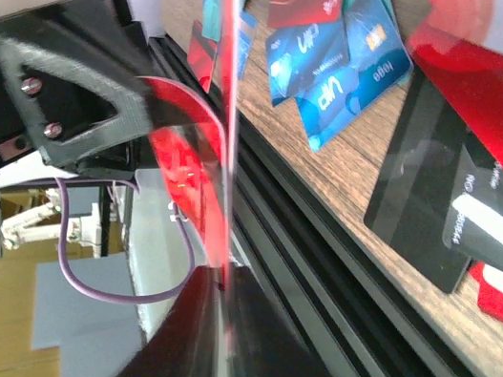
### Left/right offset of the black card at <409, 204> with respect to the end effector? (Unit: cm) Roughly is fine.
8 centimeters right

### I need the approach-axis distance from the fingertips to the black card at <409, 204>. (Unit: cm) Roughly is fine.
7 centimeters

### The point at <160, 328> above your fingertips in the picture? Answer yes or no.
no

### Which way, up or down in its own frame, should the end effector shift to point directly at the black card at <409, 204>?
down

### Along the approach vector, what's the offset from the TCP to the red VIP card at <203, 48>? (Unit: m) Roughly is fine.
0.35 meters

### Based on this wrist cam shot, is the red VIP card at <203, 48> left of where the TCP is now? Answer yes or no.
yes

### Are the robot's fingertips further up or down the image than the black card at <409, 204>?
down

